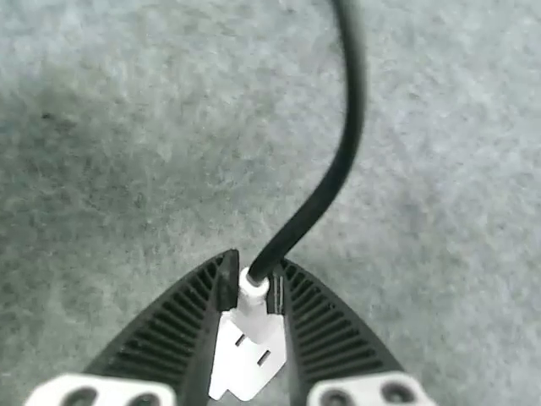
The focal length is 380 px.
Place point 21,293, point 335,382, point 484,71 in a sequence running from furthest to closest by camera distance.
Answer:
point 484,71
point 21,293
point 335,382

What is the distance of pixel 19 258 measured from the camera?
0.166 metres

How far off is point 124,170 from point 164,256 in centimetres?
4.6

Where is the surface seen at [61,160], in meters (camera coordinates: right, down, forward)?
(-0.095, -0.018, 0.180)

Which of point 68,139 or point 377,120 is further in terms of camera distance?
point 377,120

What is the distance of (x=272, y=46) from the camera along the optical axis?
219 millimetres

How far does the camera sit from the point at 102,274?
0.174 m

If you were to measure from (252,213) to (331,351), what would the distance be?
111 millimetres

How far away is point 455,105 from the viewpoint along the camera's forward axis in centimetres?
23.6

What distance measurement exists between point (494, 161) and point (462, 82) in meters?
0.053

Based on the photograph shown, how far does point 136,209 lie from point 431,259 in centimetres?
15.7

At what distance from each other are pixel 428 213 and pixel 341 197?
52 mm

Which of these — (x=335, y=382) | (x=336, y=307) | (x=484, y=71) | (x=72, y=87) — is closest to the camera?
(x=335, y=382)

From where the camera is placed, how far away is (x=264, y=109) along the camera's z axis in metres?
0.207

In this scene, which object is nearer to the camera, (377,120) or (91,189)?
(91,189)

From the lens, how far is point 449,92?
0.237 m

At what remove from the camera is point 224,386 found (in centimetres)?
16.7

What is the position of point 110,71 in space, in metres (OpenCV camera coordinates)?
(-0.078, -0.064, 0.194)

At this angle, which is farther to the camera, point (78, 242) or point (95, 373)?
point (78, 242)

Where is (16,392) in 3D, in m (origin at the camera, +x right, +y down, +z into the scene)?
(-0.102, 0.079, 0.155)

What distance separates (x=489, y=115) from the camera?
0.240 metres

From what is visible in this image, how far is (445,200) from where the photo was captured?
0.723ft
